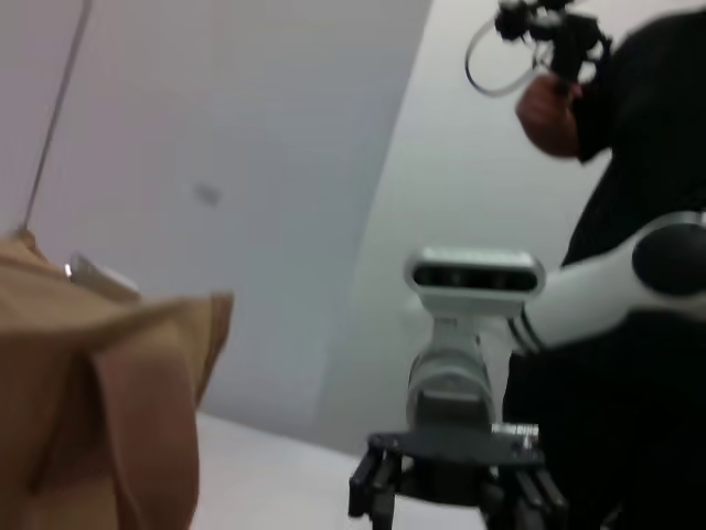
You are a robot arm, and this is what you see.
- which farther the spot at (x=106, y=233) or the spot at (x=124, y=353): spot at (x=106, y=233)
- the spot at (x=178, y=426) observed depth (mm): 290
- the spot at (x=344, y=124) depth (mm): 825
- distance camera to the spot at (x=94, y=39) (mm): 806
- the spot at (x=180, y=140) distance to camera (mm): 818
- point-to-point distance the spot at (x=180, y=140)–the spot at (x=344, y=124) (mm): 201
